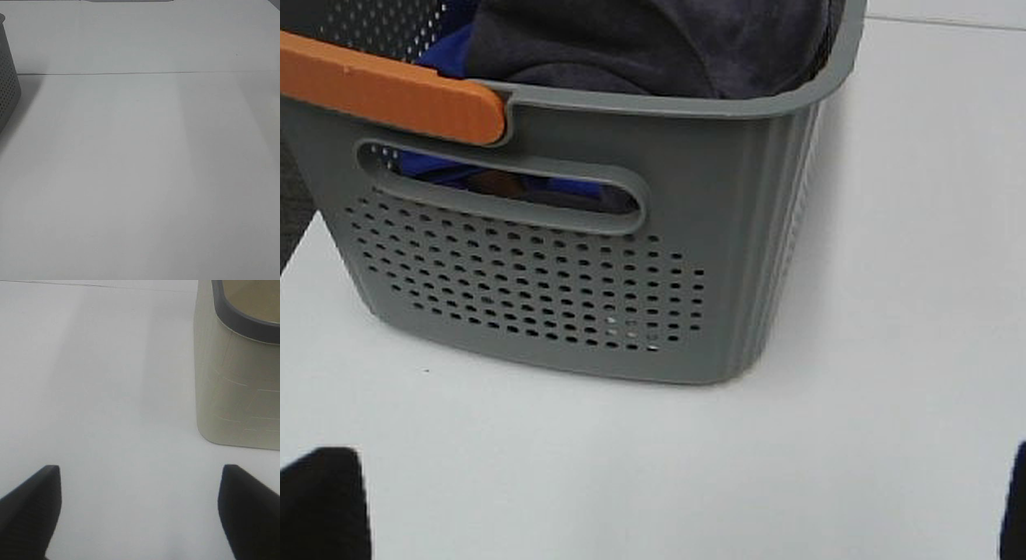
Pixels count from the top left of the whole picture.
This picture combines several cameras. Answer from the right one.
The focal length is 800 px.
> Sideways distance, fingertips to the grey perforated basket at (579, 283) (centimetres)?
Left: 4.7 cm.
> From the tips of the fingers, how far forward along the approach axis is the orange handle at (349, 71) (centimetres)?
Roughly 19.8 cm.
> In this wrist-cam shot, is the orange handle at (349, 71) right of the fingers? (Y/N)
N.
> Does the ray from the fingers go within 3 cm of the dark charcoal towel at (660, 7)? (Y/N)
N.
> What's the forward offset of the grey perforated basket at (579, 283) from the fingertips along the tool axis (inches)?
Roughly 9.7 in.
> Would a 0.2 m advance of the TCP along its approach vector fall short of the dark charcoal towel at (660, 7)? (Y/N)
Y.
